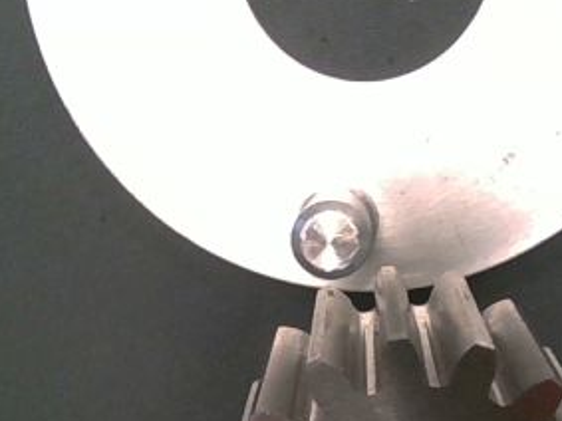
Query: Estimate the distance between the camera and the surface at column 300, row 153. In centimeters, please.
Result: 16.3
Query: Can you tell how far the surface at column 233, row 324 is from the camera? In centimeters, please.
Result: 17.2
Query: At what distance from the camera does the surface at column 171, row 328 appear? In centimeters, please.
Result: 17.4
